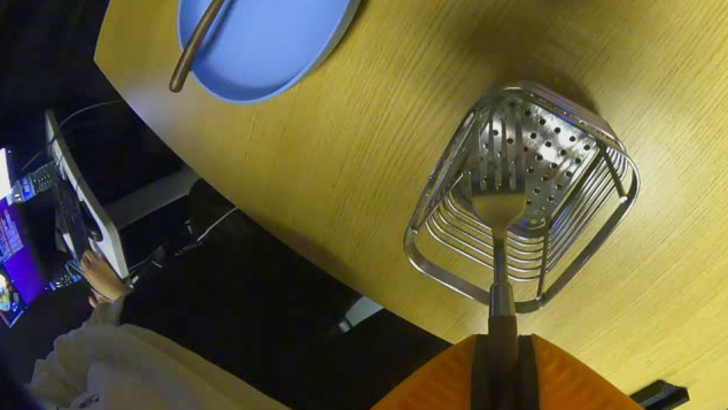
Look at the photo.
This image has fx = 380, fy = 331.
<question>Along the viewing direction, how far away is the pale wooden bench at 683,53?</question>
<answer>The range from the camera to the pale wooden bench at 683,53 is 13.8 cm.</answer>
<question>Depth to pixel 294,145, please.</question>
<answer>The depth at pixel 294,145 is 30.2 cm.</answer>
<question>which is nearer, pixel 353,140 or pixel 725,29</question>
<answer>Of pixel 353,140 and pixel 725,29, nearest the camera position is pixel 725,29.</answer>
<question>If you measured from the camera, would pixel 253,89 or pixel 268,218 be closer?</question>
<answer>Measured from the camera, the closer of pixel 253,89 and pixel 268,218 is pixel 253,89.</answer>
